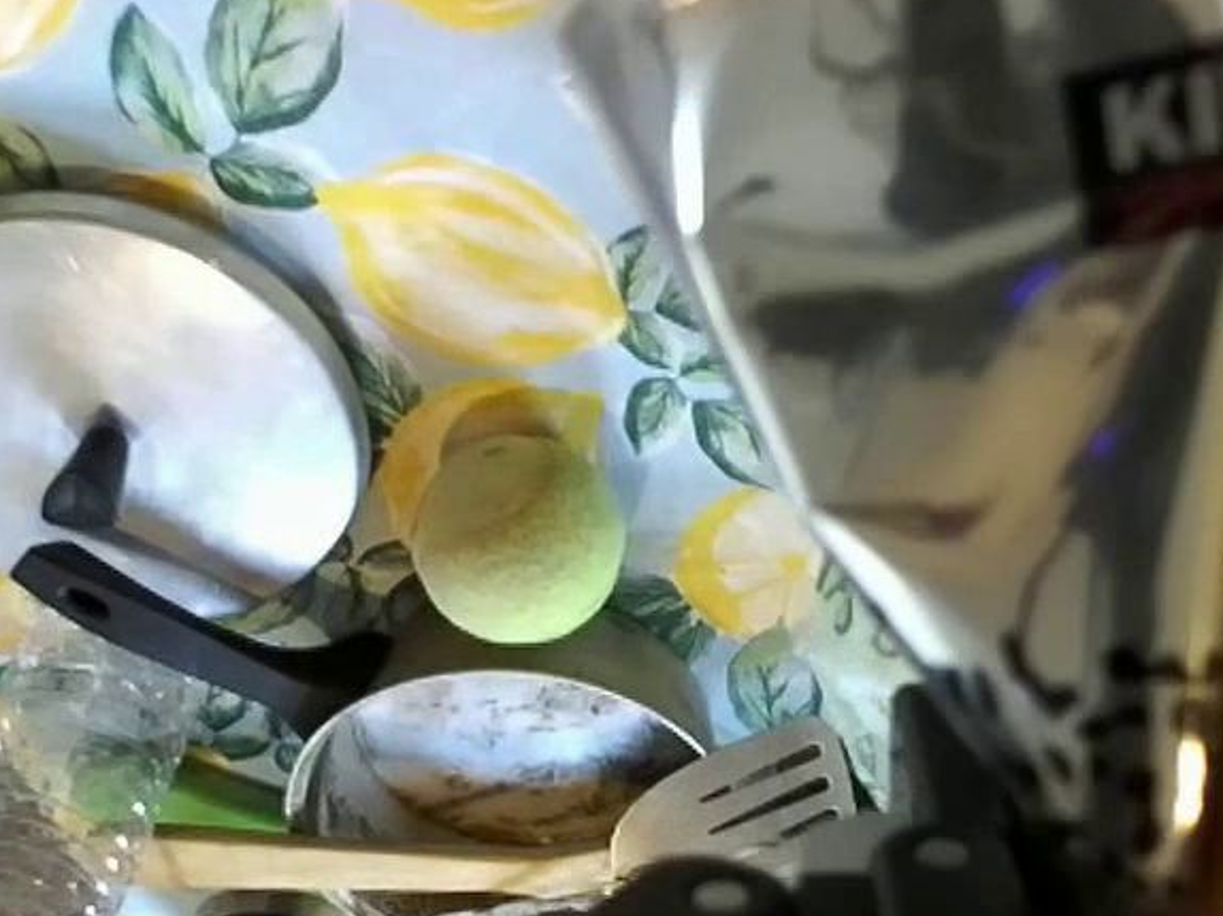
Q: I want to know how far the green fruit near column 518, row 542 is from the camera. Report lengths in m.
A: 0.473m
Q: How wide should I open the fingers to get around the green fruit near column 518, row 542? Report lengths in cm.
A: 6.4cm
